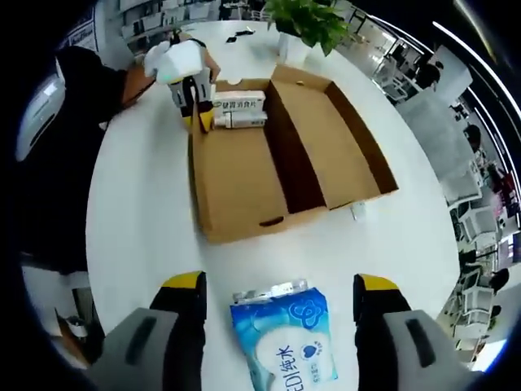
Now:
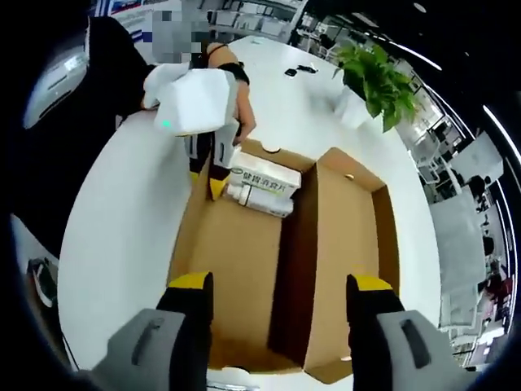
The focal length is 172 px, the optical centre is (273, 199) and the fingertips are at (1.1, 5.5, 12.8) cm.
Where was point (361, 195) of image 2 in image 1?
[317, 95]
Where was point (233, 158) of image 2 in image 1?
[212, 93]
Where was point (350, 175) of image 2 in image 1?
[300, 81]
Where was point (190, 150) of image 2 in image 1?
[179, 101]
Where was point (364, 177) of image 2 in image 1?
[312, 81]
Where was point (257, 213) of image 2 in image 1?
[243, 130]
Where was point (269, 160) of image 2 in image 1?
[237, 89]
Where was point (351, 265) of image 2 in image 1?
[333, 143]
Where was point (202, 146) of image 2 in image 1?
[188, 94]
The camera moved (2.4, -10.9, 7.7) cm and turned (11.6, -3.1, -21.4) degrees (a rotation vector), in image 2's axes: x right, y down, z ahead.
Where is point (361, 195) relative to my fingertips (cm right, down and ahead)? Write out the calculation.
Match in image 1: (317, 95)
Lens distortion: too large to triangulate
Estimated depth ~ 28.6 cm
Right of the camera ~ 16.2 cm
Down from the camera ~ -0.6 cm
From the fingertips = (right, down, depth) - fingertips = (16.2, -0.6, 28.6) - (1.1, 5.5, 12.8) = (15.1, -6.1, 15.8) cm
Between the fingers? no
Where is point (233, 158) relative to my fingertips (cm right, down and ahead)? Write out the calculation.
Match in image 1: (212, 93)
Lens distortion: too large to triangulate
Estimated depth ~ 21.2 cm
Right of the camera ~ -5.2 cm
Down from the camera ~ -5.2 cm
From the fingertips = (right, down, depth) - fingertips = (-5.2, -5.2, 21.2) - (1.1, 5.5, 12.8) = (-6.3, -10.7, 8.4) cm
Between the fingers? no
